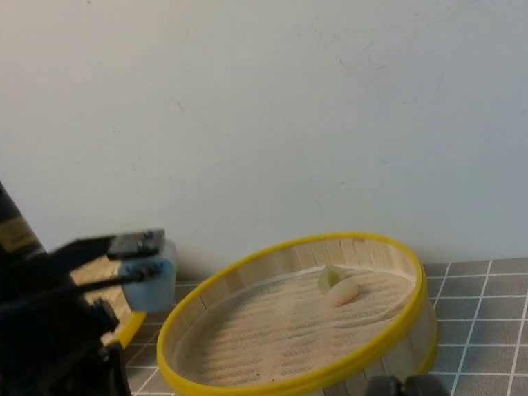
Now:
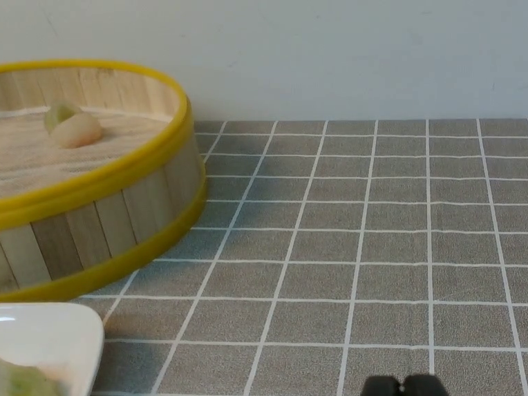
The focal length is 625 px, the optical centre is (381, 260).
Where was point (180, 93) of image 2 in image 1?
[415, 261]
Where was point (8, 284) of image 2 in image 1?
out of view
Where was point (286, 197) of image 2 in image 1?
[502, 340]
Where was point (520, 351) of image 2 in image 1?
out of view
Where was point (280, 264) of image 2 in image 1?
out of view
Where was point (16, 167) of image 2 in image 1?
[303, 325]
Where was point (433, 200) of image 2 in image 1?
out of view
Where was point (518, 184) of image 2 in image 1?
out of view
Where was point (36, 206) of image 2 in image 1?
[326, 377]
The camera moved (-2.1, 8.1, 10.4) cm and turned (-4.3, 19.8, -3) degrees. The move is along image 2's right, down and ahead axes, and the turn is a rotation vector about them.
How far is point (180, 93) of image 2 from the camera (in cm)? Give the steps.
Same point in image 1: (415, 261)
Lens distortion: small
Corrected for the turn = (415, 261) rotated by (4.3, -19.8, 3) degrees = (195, 209)
Shift in y = 209 - 93 = 116 px
Pixels from centre = 209 - 260 = -51 px
Depth = (focal length * move down - pixels from centre * move ahead) / shift = (625 * 8.1 - (-51) * 10.4) / 116 = (5062.5 - (-530.4)) / 116 = 5592.9 / 116 = 48.2 cm
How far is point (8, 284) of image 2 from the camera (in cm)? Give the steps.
Same point in image 1: out of view, so can't triangulate
Estimated depth ~ 37.0 cm
